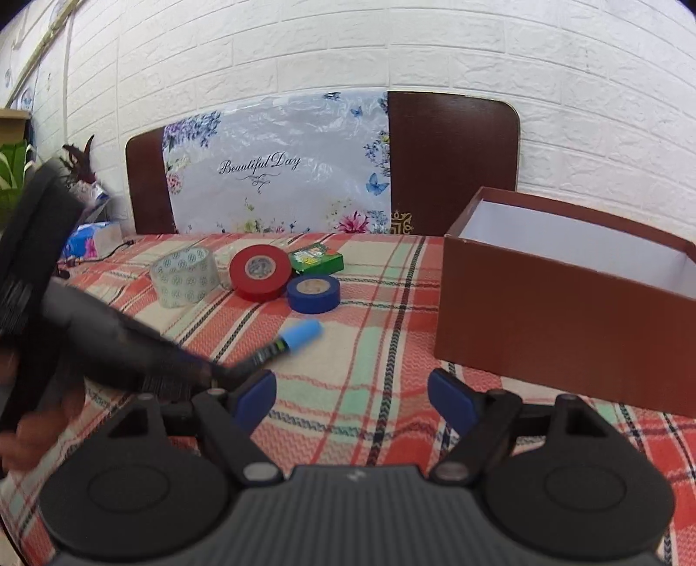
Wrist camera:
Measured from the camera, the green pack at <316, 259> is 38.4 centimeters away.
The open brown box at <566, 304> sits 17.2 centimeters from the camera.
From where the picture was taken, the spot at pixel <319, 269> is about 37.5 centimeters away.
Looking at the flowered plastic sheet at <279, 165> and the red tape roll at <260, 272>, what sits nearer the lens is the red tape roll.
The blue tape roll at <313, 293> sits 31.9 centimeters from the camera.
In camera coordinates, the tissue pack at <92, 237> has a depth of 48.8 centimeters.
